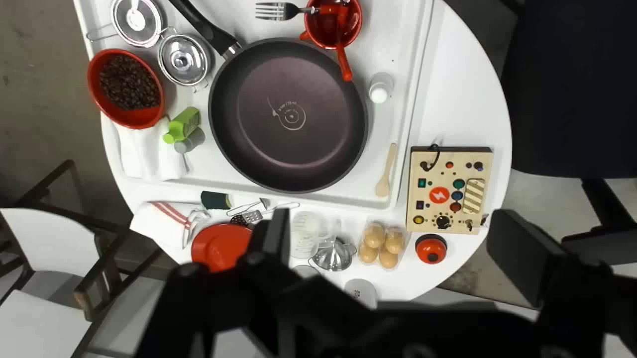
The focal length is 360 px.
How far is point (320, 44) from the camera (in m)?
0.60
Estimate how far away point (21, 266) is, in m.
1.83
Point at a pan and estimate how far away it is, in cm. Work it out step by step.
Position in the image: (288, 112)
Edges: (233, 166), (279, 38)
Size in the image = sqrt((279 - 233)**2 + (166 - 38)**2) = 136 px
True size ~ 27.5 cm
Distance = focal length * true size / size in the image = 360 * 27.5 / 136 = 72.8 cm
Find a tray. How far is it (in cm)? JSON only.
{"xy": [385, 50], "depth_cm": 64.7}
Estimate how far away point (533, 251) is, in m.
0.13
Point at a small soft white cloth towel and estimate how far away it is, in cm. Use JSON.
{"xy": [153, 163], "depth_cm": 84.6}
